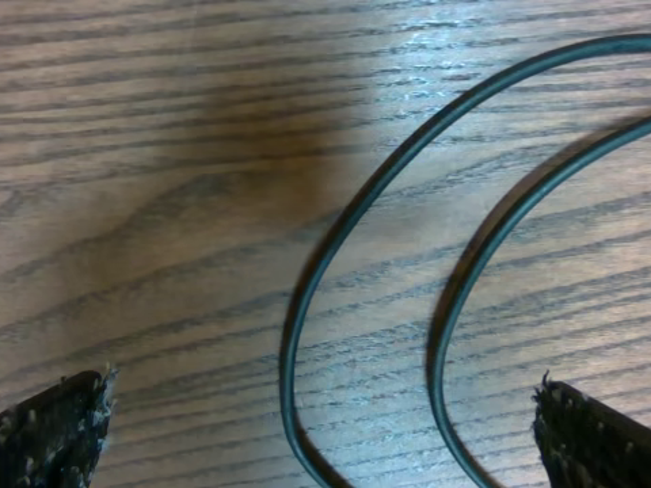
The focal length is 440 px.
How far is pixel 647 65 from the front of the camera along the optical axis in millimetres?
107

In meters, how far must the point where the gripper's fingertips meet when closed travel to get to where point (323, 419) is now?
0.043

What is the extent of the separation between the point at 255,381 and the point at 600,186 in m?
0.110

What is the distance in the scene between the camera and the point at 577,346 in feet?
0.416

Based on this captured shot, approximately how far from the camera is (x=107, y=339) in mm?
128

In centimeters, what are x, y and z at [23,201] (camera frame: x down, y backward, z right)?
(-1.2, -11.8, -8.1)

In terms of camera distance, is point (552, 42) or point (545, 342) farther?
point (545, 342)

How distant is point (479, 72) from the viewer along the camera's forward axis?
108mm

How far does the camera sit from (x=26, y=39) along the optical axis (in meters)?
0.108

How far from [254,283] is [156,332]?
32 millimetres

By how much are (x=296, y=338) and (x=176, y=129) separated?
0.211 ft

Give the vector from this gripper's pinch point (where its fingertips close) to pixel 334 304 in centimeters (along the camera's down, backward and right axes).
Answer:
(-1.7, -2.9, 0.3)

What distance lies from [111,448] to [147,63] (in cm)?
11.5

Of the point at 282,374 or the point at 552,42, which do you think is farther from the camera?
the point at 282,374

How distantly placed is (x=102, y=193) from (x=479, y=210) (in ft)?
0.330

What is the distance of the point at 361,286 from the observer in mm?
123

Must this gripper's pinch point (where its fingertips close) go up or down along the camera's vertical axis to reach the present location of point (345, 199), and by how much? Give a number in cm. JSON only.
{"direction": "up", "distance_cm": 4.5}

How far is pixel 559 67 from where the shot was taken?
108 mm

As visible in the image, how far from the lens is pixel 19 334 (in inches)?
5.04

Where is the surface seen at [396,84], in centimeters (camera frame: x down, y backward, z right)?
(-4.0, -10.9, 1.8)

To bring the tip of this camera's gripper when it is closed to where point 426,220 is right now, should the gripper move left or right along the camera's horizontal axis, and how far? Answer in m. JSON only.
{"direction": "right", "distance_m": 0.027}

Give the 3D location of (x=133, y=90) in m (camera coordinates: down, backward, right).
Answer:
(-0.039, -0.111, -0.048)

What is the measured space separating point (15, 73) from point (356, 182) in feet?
0.295

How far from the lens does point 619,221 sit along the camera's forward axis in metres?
0.117
